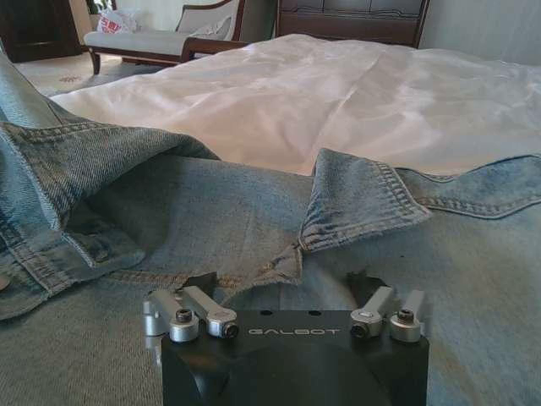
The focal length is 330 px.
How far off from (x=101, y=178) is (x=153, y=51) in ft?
10.634

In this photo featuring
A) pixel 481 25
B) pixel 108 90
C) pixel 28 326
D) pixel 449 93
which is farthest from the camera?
pixel 481 25

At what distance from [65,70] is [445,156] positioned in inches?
160.14

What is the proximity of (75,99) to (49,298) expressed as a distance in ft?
1.413

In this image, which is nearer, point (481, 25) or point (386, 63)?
point (386, 63)

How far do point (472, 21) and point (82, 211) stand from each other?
3340 millimetres

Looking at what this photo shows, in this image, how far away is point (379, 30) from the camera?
251.3cm

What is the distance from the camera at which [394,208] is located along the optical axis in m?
0.218

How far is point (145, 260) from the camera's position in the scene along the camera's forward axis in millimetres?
253

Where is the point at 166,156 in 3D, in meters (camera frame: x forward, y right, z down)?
(0.286, -0.087, -0.041)

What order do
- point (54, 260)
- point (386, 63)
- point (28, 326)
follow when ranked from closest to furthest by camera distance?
point (28, 326) → point (54, 260) → point (386, 63)

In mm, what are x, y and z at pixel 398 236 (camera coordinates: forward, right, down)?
(217, 87, 21)

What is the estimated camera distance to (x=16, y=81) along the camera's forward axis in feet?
0.865

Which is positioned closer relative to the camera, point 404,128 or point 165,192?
point 165,192

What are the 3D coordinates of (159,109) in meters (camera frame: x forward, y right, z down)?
(0.523, -0.170, -0.151)

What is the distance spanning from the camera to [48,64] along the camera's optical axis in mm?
3641

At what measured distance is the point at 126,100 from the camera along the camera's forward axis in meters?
0.552

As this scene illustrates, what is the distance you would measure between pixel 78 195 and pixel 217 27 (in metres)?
2.977

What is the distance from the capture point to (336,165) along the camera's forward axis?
0.271 m

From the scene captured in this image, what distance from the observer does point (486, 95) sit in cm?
72.6

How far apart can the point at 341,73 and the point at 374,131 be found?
0.344 metres

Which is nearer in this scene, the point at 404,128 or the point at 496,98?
the point at 404,128

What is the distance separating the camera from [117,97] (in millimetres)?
555
